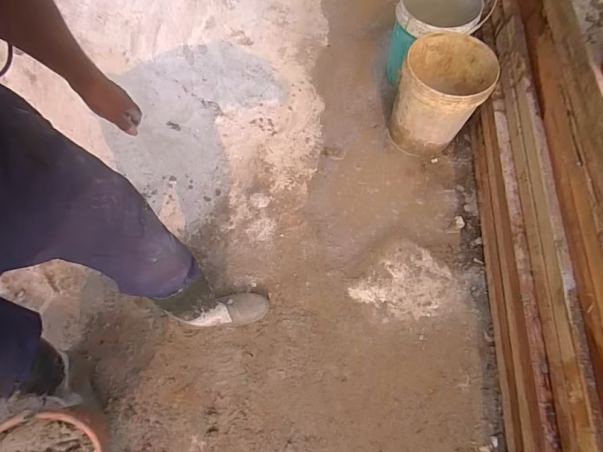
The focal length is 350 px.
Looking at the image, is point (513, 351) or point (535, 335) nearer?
point (535, 335)

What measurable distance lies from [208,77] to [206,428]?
1.34 m

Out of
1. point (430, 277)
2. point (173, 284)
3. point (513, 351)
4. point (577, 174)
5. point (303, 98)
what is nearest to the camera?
point (173, 284)

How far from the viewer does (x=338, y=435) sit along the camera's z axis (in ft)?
3.39

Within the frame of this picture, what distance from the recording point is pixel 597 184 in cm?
88.3

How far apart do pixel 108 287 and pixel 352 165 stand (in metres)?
1.04

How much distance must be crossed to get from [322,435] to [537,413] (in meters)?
0.58

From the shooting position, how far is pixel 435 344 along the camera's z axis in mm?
1135

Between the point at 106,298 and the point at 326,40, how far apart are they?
1582mm

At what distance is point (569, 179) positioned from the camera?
0.97m

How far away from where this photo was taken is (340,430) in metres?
1.04

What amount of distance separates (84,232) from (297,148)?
1.04 meters

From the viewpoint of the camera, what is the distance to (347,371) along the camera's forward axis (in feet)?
3.62

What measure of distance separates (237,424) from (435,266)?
0.84 meters

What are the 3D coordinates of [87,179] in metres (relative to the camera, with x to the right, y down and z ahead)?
(-0.333, -0.072, 0.540)

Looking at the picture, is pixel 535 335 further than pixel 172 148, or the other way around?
pixel 172 148

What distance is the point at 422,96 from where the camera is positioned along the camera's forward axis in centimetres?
124.5

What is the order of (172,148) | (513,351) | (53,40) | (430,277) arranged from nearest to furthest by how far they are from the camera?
(53,40)
(513,351)
(430,277)
(172,148)

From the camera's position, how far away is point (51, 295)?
1215mm

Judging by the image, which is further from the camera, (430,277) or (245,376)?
(430,277)

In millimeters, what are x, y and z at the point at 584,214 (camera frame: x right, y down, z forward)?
(737, -29, 905)

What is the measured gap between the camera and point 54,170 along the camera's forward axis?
1.620 ft

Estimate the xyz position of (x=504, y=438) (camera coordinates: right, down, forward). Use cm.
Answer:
(59.5, 62.3, 102.0)
